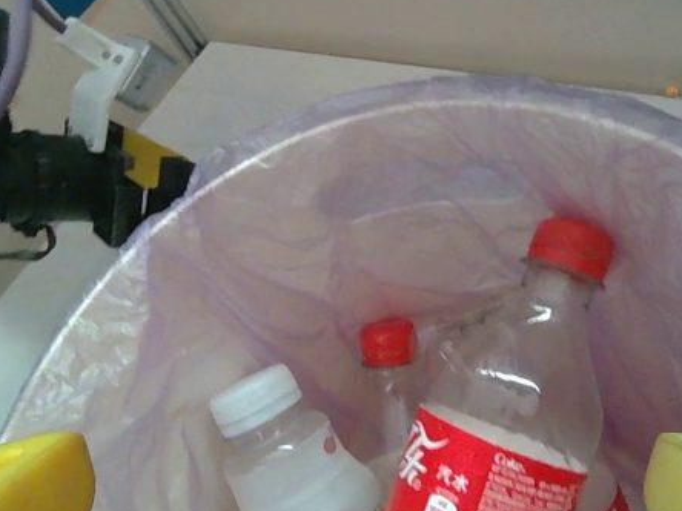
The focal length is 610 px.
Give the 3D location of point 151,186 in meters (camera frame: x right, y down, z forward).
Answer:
(-0.120, -0.044, 0.387)

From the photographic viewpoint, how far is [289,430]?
265mm

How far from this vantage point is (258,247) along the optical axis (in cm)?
26.2

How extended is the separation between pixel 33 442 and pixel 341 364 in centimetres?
24.9

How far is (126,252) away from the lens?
0.235 meters

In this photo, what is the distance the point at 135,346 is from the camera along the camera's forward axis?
0.233 meters

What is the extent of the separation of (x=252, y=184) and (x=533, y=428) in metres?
0.137

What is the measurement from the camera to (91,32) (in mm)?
375

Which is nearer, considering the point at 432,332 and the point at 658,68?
the point at 432,332

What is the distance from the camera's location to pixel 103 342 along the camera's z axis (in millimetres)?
229

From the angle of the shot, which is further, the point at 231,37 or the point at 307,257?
the point at 231,37

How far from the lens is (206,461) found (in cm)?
29.4

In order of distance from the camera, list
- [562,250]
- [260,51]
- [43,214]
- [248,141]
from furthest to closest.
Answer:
[260,51] > [43,214] > [248,141] > [562,250]

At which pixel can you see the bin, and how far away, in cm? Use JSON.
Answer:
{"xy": [380, 128], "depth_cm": 22.8}

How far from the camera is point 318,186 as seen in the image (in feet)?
0.806

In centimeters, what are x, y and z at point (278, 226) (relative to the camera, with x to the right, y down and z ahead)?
(-2.6, -1.2, 25.7)

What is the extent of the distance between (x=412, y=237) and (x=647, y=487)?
7.73 inches

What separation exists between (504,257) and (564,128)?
0.086 meters
